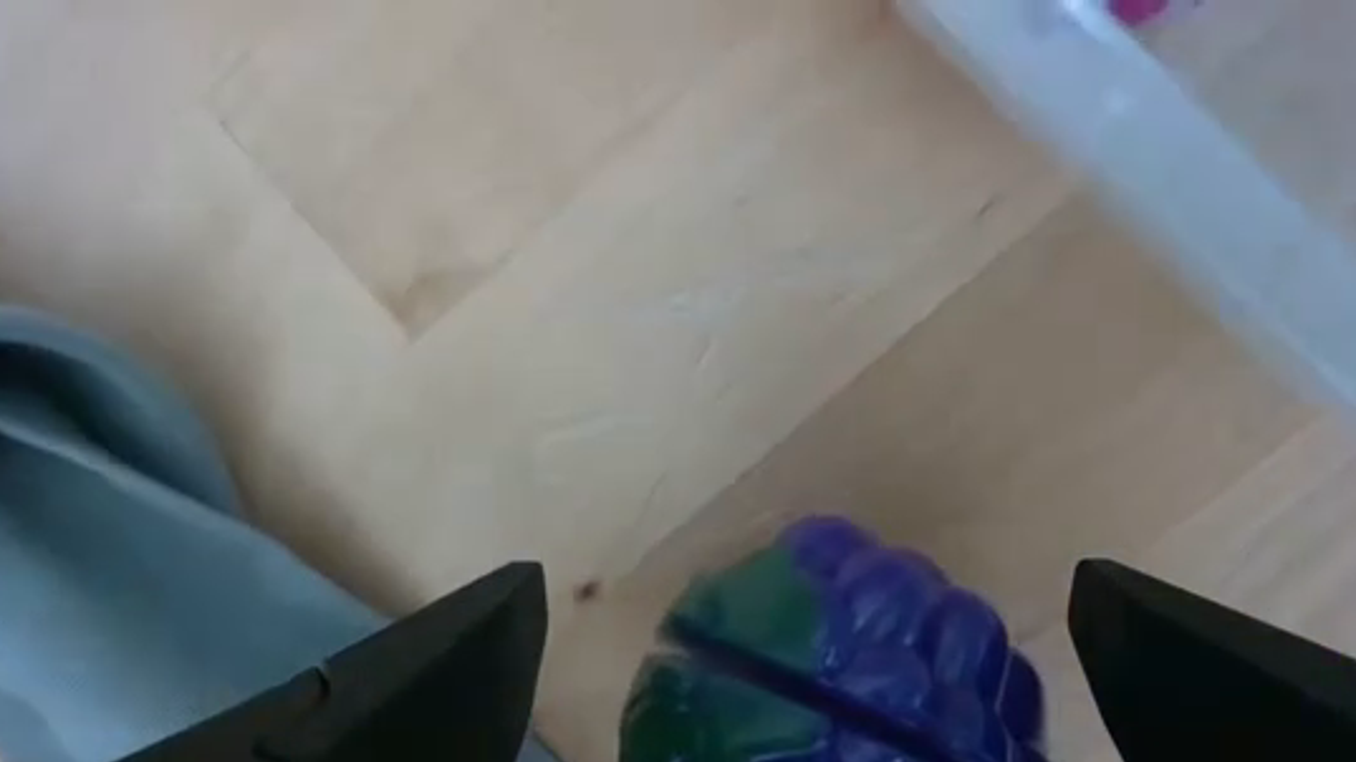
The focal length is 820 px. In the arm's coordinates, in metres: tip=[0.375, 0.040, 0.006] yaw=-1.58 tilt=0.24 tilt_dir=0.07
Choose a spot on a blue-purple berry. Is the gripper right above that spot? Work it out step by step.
Blue-purple berry: pixel (842, 735)
Going straight down, the gripper lands at: (817, 603)
Gap right in the picture ~ 0.001 m
Gap up in the picture ~ -0.005 m
Picture right, in the arm's axes = (cos(yaw), sin(yaw)) = (cos(-1.58), sin(-1.58)) = (-0.009, -1.000)
Picture up, in the arm's axes = (-sin(yaw), cos(yaw)) = (1.000, -0.009)
Move = gap right * picture right + gap up * picture up = 0.001 * (-0.009, -1.000) + (-0.005) * (1.000, -0.009) = (-0.005, -0.001) m
Target = tip + move = (0.375, 0.040) + (-0.005, -0.001) = (0.370, 0.039) m
Distance to move = sqrt((-0.005)**2 + (-0.001)**2) = 0.005 m
Lined up (within 0.02 m)? 0.005 < 0.02, so yes
